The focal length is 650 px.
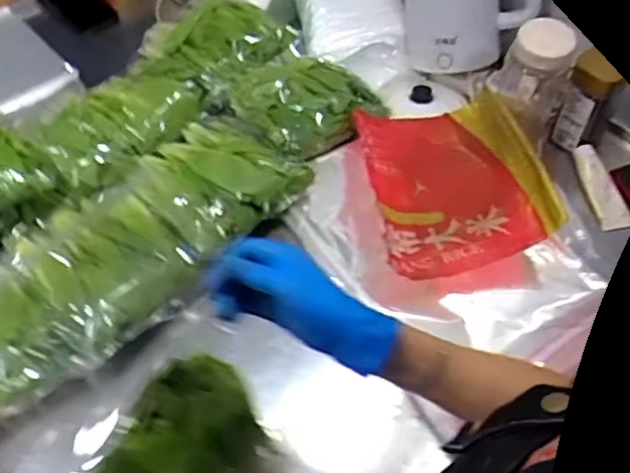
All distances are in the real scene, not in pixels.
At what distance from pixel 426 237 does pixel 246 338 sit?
0.26 meters

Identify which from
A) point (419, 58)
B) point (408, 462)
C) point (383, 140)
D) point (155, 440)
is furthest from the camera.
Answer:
point (419, 58)

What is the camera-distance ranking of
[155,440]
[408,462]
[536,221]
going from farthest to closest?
[536,221] > [408,462] > [155,440]

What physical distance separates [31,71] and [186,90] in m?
0.39

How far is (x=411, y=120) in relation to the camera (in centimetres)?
96.8

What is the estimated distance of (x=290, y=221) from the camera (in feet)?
2.88

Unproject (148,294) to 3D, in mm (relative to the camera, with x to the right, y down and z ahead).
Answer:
(-195, 68, 763)

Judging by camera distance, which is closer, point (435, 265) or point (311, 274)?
point (311, 274)

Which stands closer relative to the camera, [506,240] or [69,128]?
[506,240]

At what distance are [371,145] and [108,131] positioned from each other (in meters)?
0.38

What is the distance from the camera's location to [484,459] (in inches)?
14.19

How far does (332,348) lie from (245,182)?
1.236 ft

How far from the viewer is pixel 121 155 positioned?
0.91m

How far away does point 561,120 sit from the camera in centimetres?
94.1

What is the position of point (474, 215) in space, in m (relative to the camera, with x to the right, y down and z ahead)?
(0.206, -0.027, 0.842)

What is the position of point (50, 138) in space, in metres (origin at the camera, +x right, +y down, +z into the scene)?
(-0.369, -0.137, 0.909)

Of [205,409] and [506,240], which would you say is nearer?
[205,409]

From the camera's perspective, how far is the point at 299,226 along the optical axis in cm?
85.8

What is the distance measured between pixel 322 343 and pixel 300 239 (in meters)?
0.34

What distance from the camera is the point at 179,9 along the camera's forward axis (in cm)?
133.0

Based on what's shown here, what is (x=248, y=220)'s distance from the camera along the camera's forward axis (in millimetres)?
834

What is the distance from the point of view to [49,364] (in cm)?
70.4

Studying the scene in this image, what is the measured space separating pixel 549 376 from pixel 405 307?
0.906 feet
